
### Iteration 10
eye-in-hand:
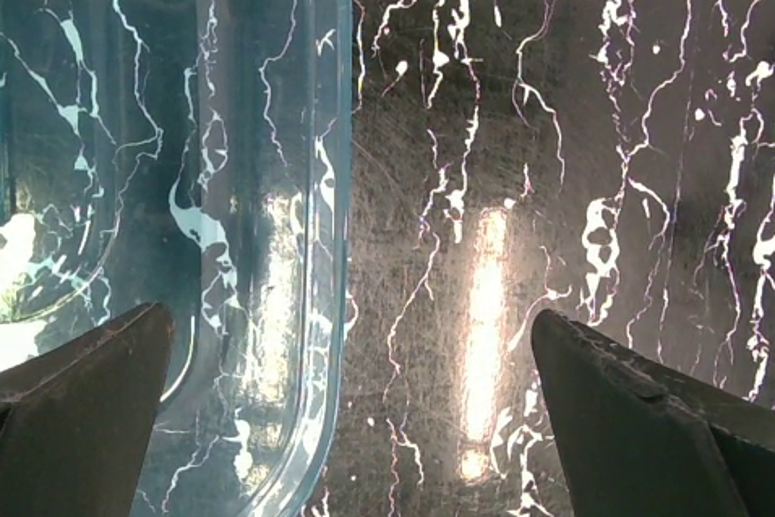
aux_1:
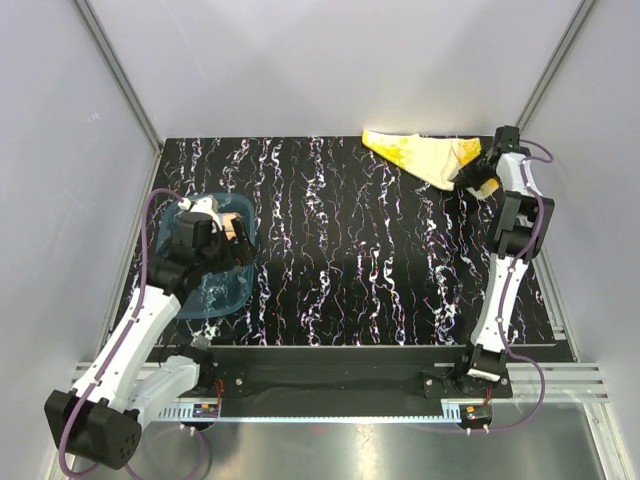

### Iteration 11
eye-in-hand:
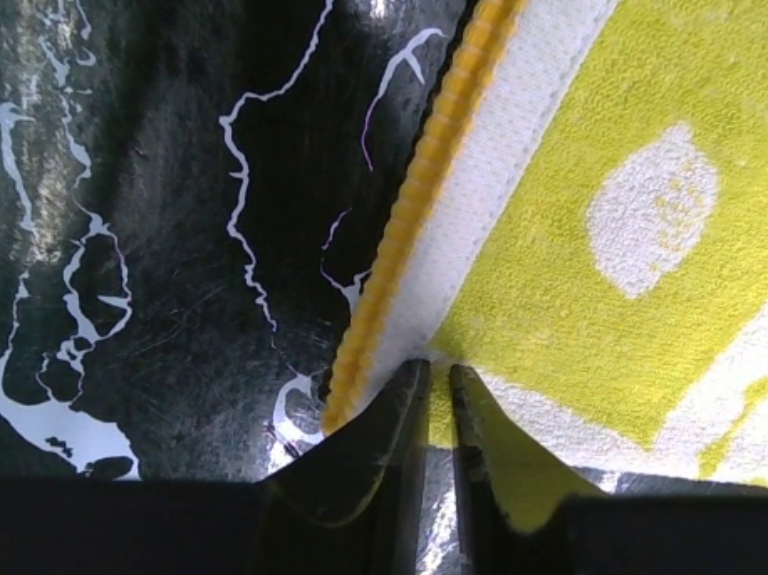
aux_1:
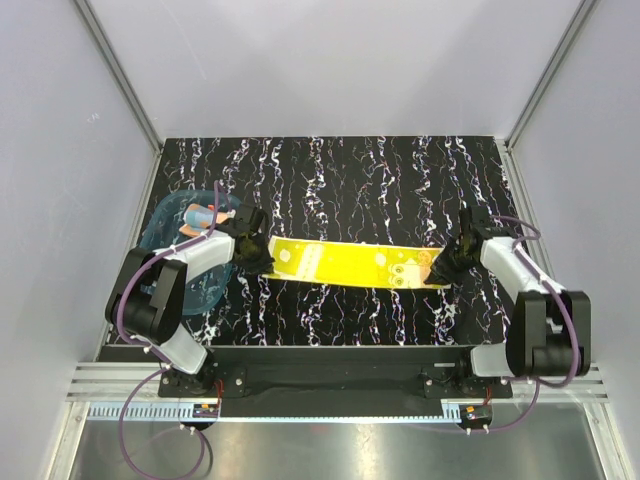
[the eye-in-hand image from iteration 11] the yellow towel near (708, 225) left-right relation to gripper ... right
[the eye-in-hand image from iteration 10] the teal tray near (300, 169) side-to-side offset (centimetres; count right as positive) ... -2.7
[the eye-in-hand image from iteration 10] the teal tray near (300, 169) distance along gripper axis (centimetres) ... 13.3
